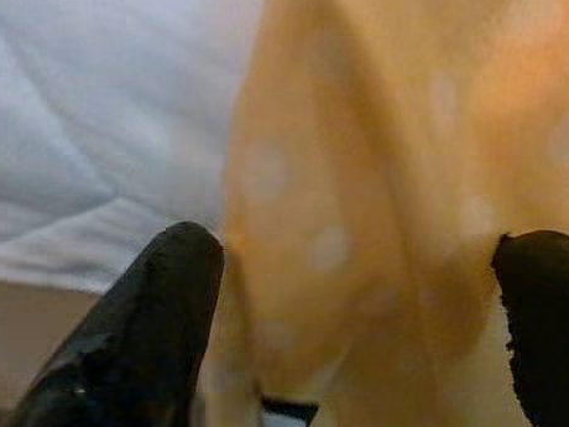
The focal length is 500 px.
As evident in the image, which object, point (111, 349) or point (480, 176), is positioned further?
point (480, 176)

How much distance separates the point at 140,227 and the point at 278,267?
41 millimetres

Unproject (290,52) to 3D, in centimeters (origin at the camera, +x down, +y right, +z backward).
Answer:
(-2.8, 0.1, -8.7)

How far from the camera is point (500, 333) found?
0.323 feet

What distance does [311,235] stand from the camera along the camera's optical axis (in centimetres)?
10.0

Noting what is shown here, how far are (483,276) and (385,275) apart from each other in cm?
2.0

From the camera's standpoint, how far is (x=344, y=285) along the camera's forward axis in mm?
105

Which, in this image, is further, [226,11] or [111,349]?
[226,11]

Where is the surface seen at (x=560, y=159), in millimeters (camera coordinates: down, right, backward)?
(-11, 56, -96)

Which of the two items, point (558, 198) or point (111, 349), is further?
point (558, 198)

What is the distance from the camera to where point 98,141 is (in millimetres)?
115

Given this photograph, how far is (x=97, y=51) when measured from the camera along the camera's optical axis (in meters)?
0.104

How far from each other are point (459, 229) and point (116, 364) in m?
0.064

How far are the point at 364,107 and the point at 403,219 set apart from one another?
2.4cm

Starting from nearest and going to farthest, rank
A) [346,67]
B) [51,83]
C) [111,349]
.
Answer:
[111,349]
[346,67]
[51,83]

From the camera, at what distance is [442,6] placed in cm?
8.6

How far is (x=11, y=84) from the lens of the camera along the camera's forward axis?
0.371 ft

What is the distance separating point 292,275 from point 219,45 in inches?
1.89

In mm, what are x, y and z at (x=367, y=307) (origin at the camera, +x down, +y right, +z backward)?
(20, 18, -108)

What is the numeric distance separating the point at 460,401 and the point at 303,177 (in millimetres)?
61

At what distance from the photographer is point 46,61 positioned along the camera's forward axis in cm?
10.9

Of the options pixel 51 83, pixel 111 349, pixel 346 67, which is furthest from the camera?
pixel 51 83

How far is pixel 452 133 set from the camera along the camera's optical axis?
9.1cm
